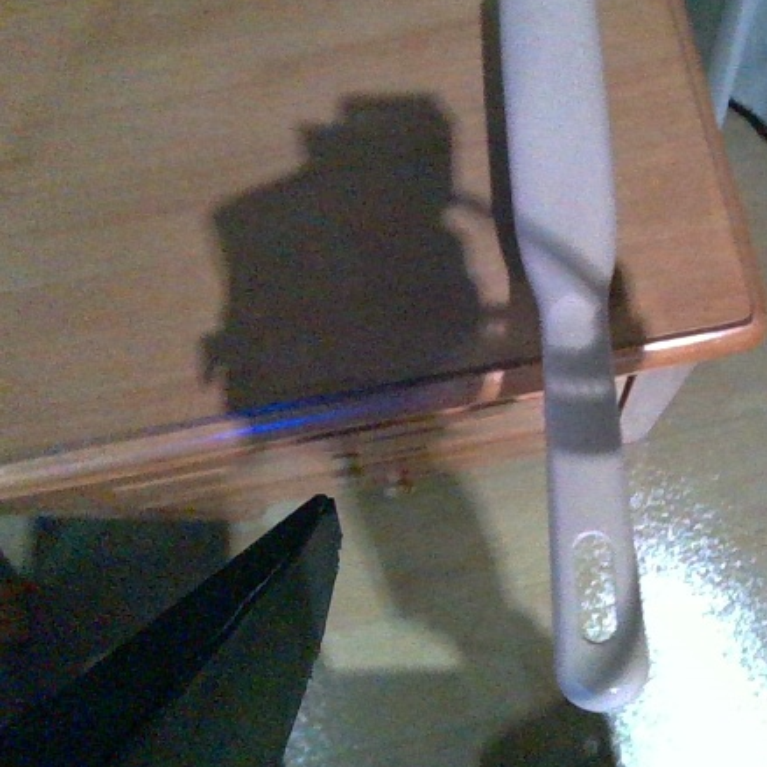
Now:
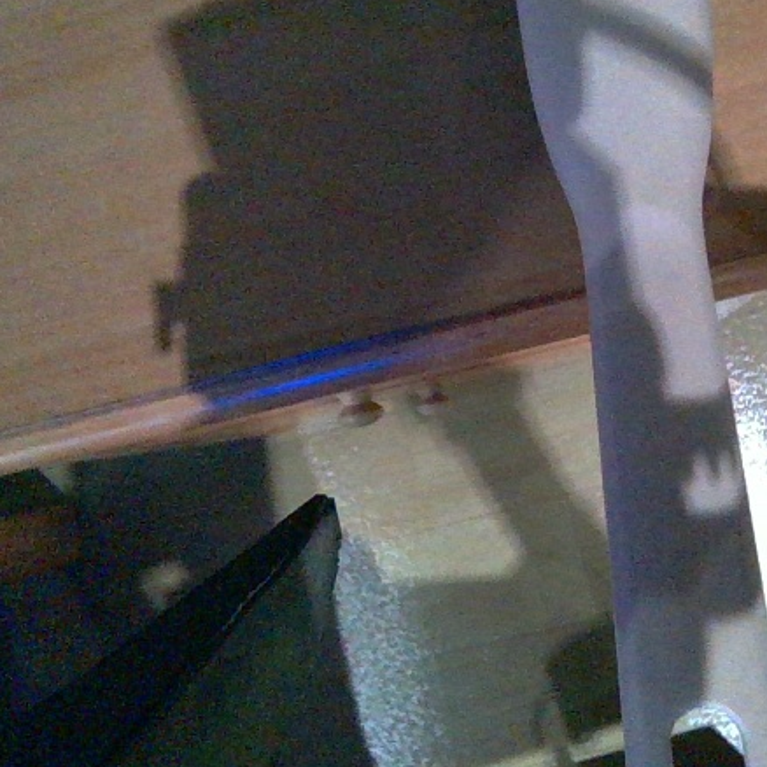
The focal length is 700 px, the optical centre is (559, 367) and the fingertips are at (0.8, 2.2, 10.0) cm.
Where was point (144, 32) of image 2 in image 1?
[233, 187]
